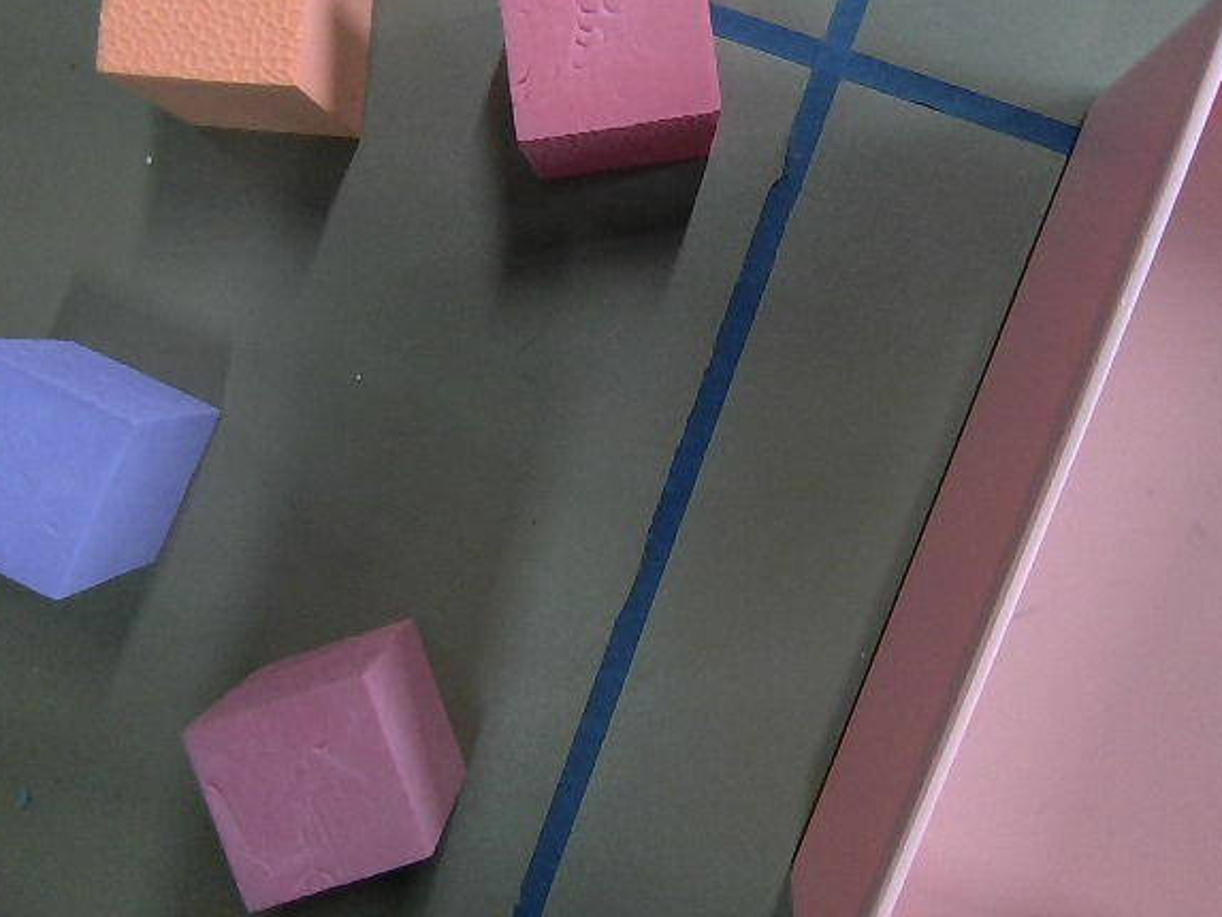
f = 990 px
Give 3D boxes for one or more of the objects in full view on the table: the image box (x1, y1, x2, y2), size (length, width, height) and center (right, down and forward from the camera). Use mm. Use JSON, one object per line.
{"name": "pink foam cube", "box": [183, 621, 465, 911], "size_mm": [64, 64, 57], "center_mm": [-88, 94, 330]}

